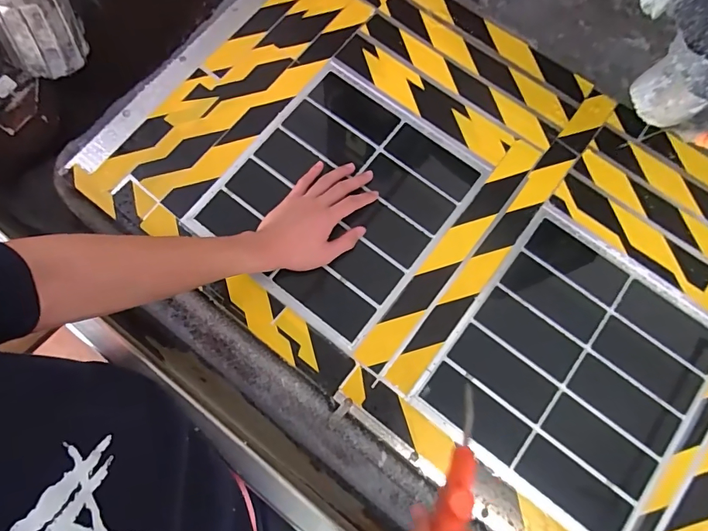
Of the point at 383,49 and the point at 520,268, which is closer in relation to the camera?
the point at 520,268

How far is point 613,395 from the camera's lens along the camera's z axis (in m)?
0.546

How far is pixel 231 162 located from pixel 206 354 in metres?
0.364

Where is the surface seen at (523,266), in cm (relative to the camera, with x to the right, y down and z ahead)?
(22.1, 0.2, 58.3)

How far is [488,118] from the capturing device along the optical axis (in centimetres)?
63.4

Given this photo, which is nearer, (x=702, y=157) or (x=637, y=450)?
(x=637, y=450)

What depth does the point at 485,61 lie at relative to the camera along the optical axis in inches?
25.95

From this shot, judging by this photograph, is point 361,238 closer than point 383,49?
Yes

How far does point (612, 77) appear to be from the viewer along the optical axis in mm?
791

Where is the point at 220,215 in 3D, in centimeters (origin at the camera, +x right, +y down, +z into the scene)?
(-18.3, -6.8, 58.1)

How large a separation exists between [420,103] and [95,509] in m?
0.611

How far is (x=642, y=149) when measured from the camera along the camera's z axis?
62.6 centimetres

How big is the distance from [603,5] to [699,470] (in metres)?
0.760

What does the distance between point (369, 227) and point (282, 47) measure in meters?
0.315

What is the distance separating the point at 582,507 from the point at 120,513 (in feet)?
1.633

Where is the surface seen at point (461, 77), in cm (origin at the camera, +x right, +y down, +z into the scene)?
(15.8, -28.2, 65.7)

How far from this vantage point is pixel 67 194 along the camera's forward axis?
1.958 feet

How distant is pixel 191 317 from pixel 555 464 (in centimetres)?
61.4

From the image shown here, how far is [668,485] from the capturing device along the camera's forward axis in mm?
527

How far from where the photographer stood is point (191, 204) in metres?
0.585

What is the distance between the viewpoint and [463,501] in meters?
0.330
